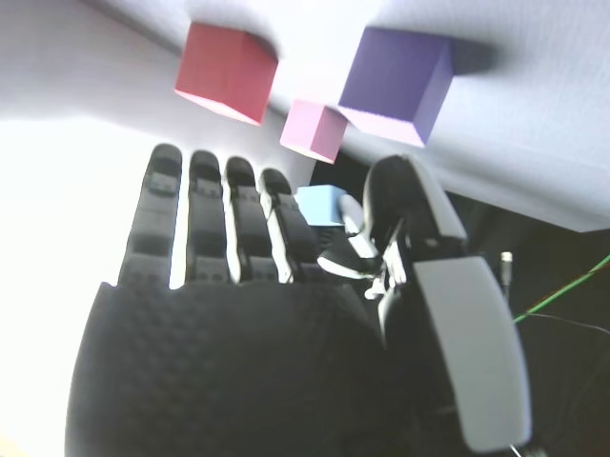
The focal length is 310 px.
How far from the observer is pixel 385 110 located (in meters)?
0.166

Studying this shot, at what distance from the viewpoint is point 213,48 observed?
0.239 metres

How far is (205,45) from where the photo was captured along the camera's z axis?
9.55 inches

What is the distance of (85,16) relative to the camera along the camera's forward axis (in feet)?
0.965

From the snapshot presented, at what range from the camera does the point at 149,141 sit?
0.402 metres

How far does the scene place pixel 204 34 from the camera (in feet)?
0.796

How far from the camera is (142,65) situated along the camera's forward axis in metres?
0.356

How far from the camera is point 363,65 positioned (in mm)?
170

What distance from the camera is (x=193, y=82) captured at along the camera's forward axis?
249 millimetres
